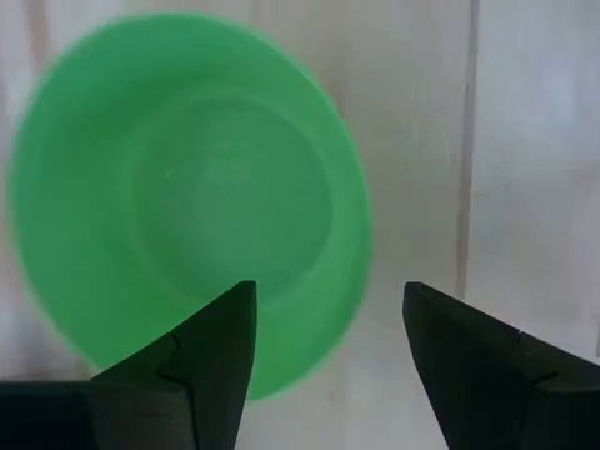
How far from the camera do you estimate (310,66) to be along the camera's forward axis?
0.477 feet

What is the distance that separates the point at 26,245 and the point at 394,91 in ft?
0.444

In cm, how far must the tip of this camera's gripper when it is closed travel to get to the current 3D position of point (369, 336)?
5.7

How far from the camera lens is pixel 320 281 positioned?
0.152 metres

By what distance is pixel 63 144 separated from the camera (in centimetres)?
13.9

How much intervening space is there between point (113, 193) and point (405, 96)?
0.119 meters

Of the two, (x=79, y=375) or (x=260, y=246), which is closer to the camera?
(x=260, y=246)

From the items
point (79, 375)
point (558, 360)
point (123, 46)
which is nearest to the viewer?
point (558, 360)

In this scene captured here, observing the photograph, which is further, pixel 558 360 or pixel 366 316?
pixel 366 316

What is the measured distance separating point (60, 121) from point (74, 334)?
2.83 inches

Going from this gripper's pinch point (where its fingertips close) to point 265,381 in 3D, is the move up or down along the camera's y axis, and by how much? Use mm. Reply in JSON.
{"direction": "down", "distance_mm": 30}

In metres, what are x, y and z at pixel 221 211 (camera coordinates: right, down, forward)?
(-0.031, -0.005, 0.162)

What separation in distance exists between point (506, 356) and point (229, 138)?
0.399 feet

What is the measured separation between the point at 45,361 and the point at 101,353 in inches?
3.71

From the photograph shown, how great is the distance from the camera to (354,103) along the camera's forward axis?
14.4 centimetres

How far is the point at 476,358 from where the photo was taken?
0.072 meters

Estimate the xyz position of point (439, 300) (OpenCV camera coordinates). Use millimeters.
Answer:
(31, 17, 91)

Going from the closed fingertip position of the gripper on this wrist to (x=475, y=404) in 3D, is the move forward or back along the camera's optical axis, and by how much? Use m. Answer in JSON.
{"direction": "back", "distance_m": 0.036}

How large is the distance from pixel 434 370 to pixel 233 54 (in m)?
0.105

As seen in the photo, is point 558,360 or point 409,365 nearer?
point 558,360

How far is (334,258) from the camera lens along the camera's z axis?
150 mm

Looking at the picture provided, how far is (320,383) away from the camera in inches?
6.55

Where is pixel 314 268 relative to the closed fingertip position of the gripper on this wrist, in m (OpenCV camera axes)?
(-0.003, -0.003, 0.047)

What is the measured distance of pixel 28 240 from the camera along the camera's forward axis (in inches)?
5.27

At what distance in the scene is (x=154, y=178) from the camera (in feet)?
0.542

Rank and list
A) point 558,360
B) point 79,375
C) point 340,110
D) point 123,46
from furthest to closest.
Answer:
point 79,375, point 340,110, point 123,46, point 558,360

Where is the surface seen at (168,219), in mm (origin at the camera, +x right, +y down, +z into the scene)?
(-55, -2, 167)
